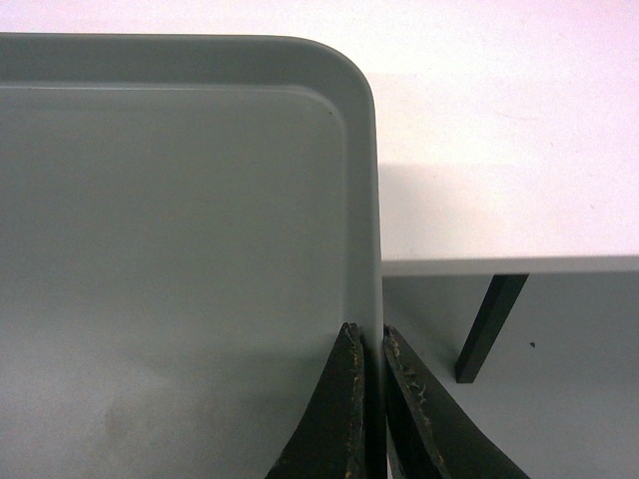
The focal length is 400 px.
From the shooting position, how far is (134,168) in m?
0.14

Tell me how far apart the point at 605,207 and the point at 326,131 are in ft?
0.55

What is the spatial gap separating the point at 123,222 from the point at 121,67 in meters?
0.07

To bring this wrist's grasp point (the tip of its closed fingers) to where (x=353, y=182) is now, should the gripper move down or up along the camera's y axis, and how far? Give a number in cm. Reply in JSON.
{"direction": "up", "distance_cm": 4.4}

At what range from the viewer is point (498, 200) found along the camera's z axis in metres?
0.22

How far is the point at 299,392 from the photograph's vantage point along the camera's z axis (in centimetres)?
10.4

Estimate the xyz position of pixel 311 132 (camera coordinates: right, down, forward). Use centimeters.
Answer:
(-0.6, -4.3, 14.9)

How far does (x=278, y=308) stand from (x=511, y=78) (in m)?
0.25

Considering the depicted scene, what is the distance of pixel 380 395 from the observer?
0.08m

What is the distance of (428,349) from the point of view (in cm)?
92.4

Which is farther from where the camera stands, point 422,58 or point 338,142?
point 422,58

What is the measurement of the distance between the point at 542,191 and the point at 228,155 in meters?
0.17

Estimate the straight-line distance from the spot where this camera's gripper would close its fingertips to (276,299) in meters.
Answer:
0.03

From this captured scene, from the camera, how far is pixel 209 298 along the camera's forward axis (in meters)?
0.12

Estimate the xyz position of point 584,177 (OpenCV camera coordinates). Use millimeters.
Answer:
(146, -40, 227)

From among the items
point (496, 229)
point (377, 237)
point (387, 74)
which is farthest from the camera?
point (387, 74)

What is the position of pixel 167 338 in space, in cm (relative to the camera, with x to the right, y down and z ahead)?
(-4.4, 2.5, 10.9)

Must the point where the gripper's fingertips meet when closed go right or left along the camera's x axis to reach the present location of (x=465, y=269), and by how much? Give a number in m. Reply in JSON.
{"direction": "right", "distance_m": 0.063}

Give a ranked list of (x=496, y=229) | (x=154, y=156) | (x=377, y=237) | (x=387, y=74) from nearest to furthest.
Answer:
(x=377, y=237) → (x=154, y=156) → (x=496, y=229) → (x=387, y=74)

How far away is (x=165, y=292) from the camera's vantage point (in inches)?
4.57

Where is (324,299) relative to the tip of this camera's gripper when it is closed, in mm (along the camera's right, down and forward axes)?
(-10, -7, 16)

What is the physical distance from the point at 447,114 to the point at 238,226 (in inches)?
7.15

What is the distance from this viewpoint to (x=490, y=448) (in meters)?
0.06

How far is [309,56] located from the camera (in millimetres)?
146

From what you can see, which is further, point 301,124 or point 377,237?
point 301,124

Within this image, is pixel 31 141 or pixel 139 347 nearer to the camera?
pixel 139 347

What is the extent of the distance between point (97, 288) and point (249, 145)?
6.9 cm
